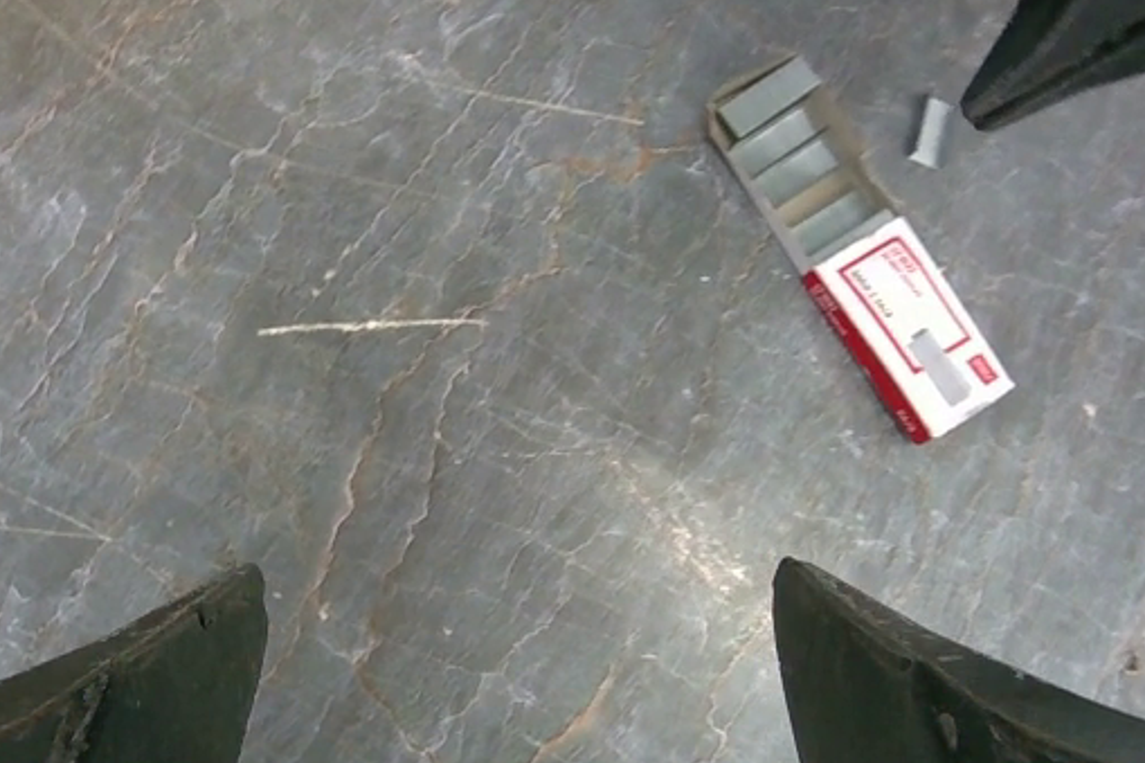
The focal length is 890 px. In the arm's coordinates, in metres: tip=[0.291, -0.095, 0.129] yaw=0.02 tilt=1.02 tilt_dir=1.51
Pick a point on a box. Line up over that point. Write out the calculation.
Box: pixel (792, 147)
Where the gripper would land: (469, 598)
Gap right in the image: about 0.111 m
Gap up in the image: about 0.153 m
Image right, in the arm's axes = (cos(yaw), sin(yaw)) = (cos(0.02), sin(0.02)) = (1.000, 0.020)
Image up, in the arm's axes = (-sin(yaw), cos(yaw)) = (-0.020, 1.000)
Move = gap right * image right + gap up * image up = 0.111 * (1.000, 0.020) + 0.153 * (-0.020, 1.000) = (0.108, 0.155) m
New position = tip + move = (0.291, -0.095) + (0.108, 0.155) = (0.399, 0.060) m
Length of the move = sqrt(0.108^2 + 0.155^2) = 0.189 m
Lined up to begin with (within 0.02 m)? 0.189 >= 0.02, so no
